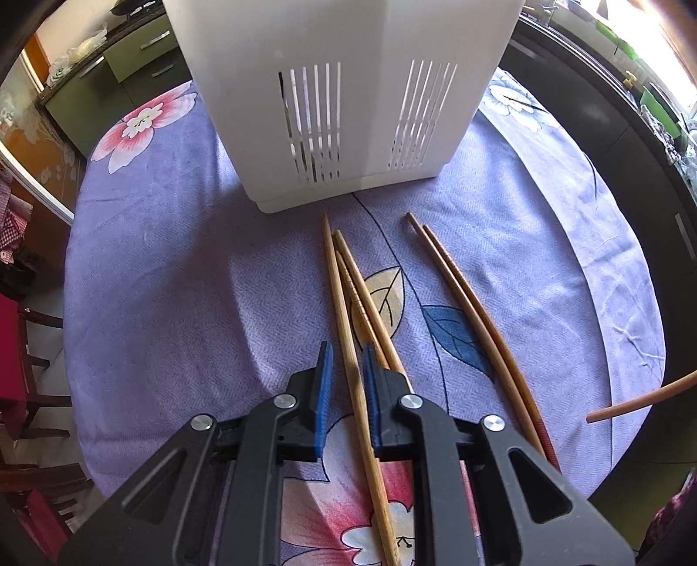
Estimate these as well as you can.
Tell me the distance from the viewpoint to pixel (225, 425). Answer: 7.1 centimetres
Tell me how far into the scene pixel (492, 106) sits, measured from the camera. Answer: 21.6 centimetres
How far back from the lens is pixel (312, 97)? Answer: 8.7 centimetres
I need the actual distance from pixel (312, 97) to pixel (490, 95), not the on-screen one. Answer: 27.6 centimetres
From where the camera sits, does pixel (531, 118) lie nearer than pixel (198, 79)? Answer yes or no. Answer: no
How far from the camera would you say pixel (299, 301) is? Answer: 14.5 centimetres
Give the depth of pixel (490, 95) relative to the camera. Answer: 22.5 centimetres
